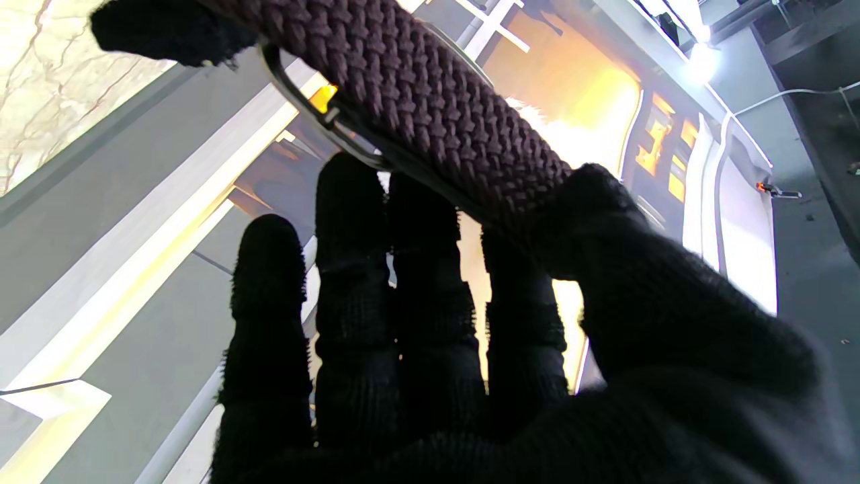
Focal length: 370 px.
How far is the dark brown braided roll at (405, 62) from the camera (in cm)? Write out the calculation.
Real span ≈ 2.4 cm
Edge pixels: (365, 115), (429, 32)
Apparent span = √((429 - 365)² + (115 - 32)²) = 105 px
Depth = focal length · real span / apparent span = 370 · 2.4 / 105 = 8.5 cm
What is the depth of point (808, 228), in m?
2.375
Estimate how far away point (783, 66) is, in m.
2.946
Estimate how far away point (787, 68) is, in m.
2.934
